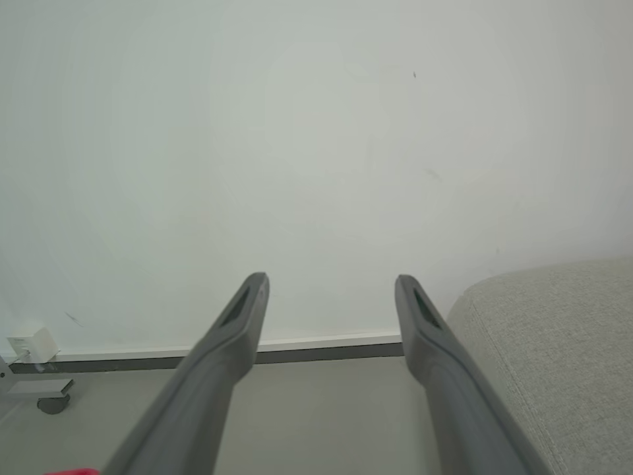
<question>If I drew a straight line from the seat at column 614, row 349 to the caster at column 53, row 402, how long would it be?</question>
<answer>Around 1.074 meters</answer>
<question>Which is further into the scene, the seat at column 614, row 349 or the caster at column 53, row 402?</question>
<answer>The caster</answer>
<question>Distance between the spot at column 37, row 293 and the spot at column 589, row 57 please</question>
<answer>Around 1.258 meters</answer>
<question>The spot at column 97, row 235 is how far from the camera?</question>
<answer>Around 0.728 meters</answer>
<question>Which is the more distant of the spot at column 37, row 293 and the spot at column 589, row 57?</question>
<answer>The spot at column 37, row 293</answer>
<question>From the viewpoint of this shot, is the spot at column 573, row 112 under 0.2 meters away? (Y/N)</question>
<answer>N</answer>
